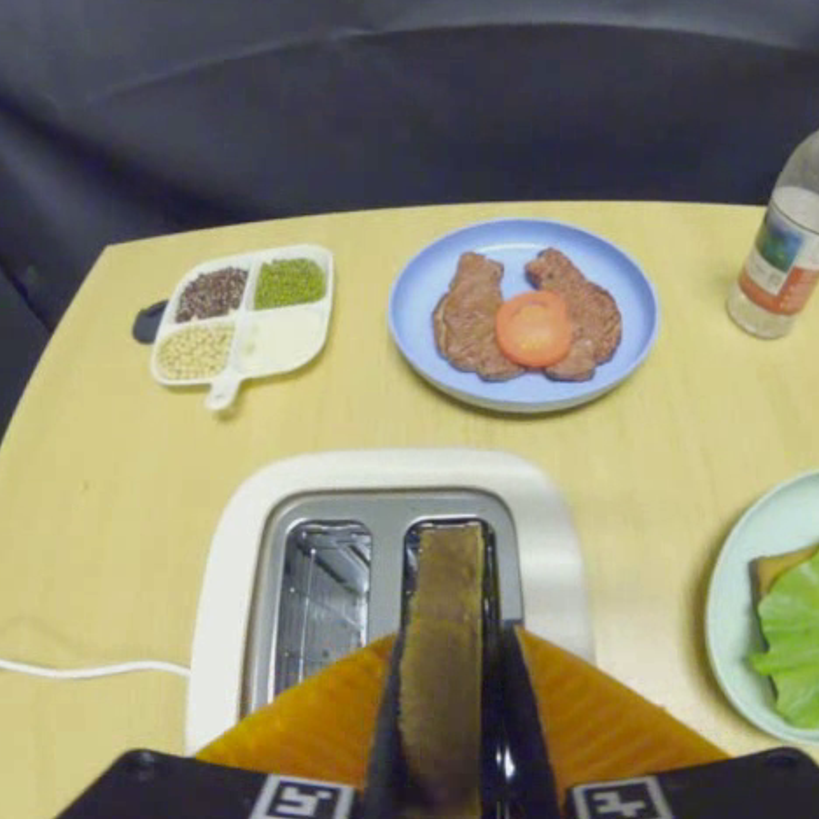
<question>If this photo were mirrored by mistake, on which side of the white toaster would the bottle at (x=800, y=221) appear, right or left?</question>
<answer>Left</answer>
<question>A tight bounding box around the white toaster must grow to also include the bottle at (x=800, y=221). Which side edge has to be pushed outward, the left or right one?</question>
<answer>Right</answer>
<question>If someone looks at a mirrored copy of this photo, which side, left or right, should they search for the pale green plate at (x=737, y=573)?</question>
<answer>Left</answer>
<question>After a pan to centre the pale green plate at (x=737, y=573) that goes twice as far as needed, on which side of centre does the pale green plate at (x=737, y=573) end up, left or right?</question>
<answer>Left</answer>
